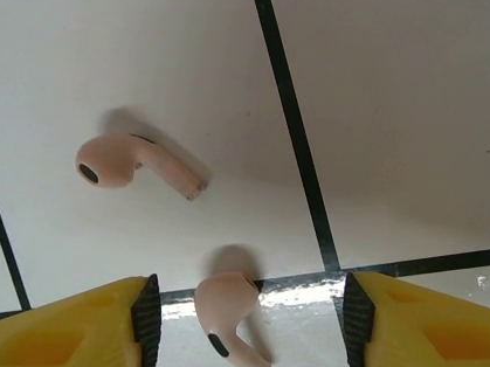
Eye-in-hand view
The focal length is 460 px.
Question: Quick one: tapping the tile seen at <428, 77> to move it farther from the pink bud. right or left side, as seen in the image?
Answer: Left

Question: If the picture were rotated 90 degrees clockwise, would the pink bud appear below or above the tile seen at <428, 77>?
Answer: Above

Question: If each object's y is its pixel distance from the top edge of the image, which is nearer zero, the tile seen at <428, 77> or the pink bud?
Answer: The tile

